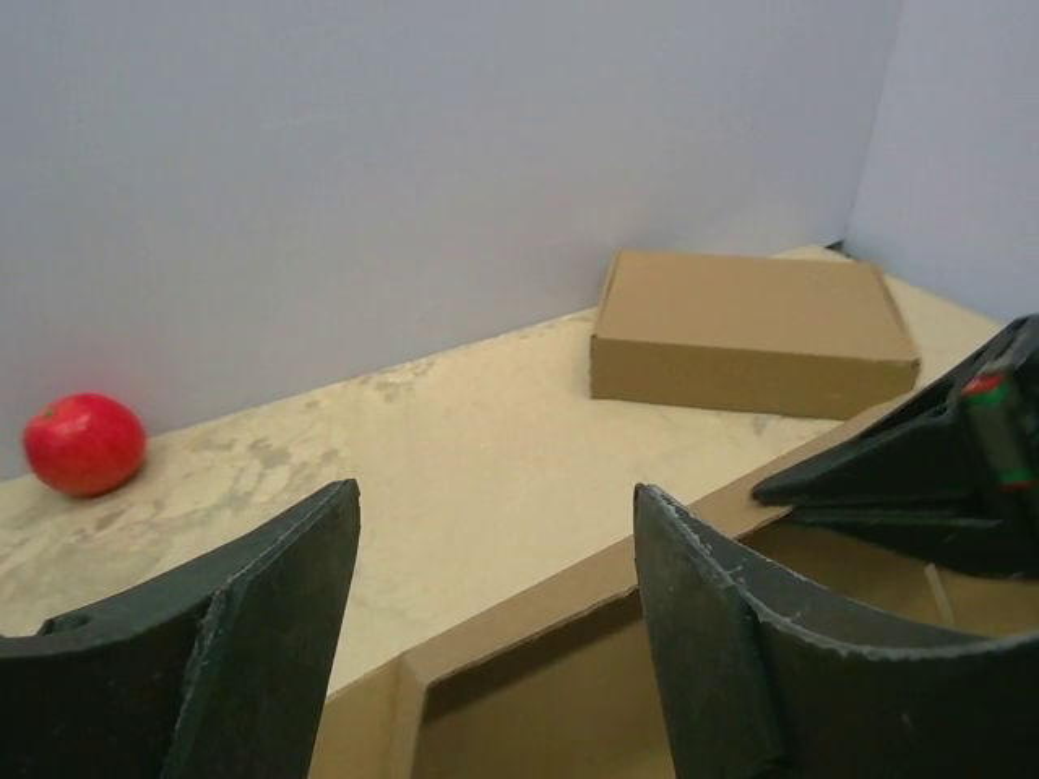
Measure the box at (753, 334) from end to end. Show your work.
Actual size ≈ 25.7 cm
Edge pixels: (595, 325), (913, 344)
Size in the image = √((913 - 595)² + (344 - 325)²) = 319 px
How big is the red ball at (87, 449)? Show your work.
Actual size ≈ 7.9 cm
Edge pixels: (62, 398), (108, 491)
Size in the image = √((108 - 62)² + (491 - 398)²) = 104 px
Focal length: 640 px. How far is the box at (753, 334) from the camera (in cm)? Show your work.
Depth = focal length × actual size / size in the image = 640 × 25.7 / 319 = 51.6 cm
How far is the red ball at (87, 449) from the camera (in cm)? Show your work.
Depth = focal length × actual size / size in the image = 640 × 7.9 / 104 = 48.6 cm
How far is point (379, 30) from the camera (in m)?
0.479
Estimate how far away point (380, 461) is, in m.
0.517
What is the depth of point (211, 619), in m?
0.079
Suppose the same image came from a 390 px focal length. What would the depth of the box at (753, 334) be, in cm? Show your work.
Depth = focal length × actual size / size in the image = 390 × 25.7 / 319 = 31.4 cm
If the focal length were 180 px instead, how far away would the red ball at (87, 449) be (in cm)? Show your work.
Depth = focal length × actual size / size in the image = 180 × 7.9 / 104 = 13.7 cm
